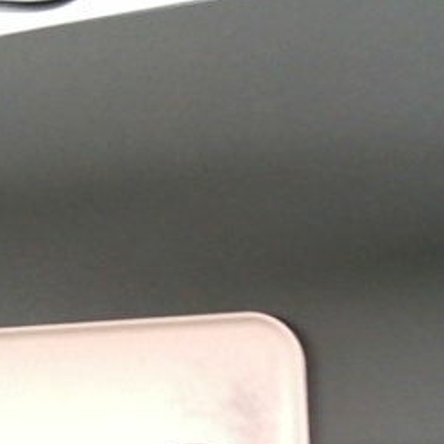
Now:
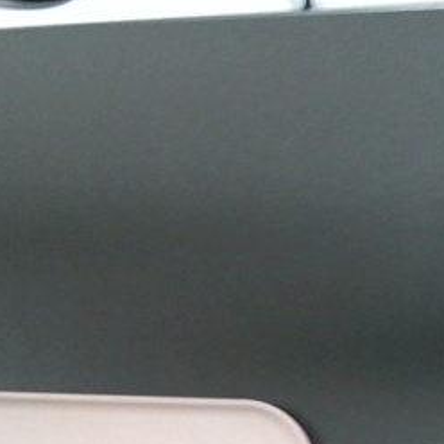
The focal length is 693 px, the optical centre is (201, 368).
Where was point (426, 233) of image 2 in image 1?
[382, 164]
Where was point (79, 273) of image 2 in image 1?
[106, 225]
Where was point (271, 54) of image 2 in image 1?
[243, 27]
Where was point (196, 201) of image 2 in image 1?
[193, 157]
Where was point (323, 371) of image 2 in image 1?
[306, 284]
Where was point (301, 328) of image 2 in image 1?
[286, 252]
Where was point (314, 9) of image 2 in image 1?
out of view
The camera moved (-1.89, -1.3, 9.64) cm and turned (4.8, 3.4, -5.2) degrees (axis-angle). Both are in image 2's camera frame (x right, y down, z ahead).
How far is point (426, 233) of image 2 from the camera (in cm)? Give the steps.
In image 1: (382, 164)
Lens distortion: small
Corrected for the turn = (382, 164) rotated by (-4.8, -3.4, 5.2) degrees = (350, 243)
Shift in x = 350 − 426 = -76 px
Pixels from centre = 350 − 201 = 149 px
Depth = (focal length × move right − pixels from centre × move ahead) / shift = (693 × (-1.89) − 149 × 9.64) / (-76) = (-1309.77 − 1436.36) / (-76) = -2746.13 / (-76) = 36.1 cm
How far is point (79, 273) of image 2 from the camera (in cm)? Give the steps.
In image 1: (106, 225)
Lens distortion: small
Corrected for the turn = (106, 225) rotated by (-4.8, -3.4, 5.2) degrees = (76, 274)
Shift in x = 76 − 79 = -3 px, too small to triangulate
Depth ≈ 36.9 cm
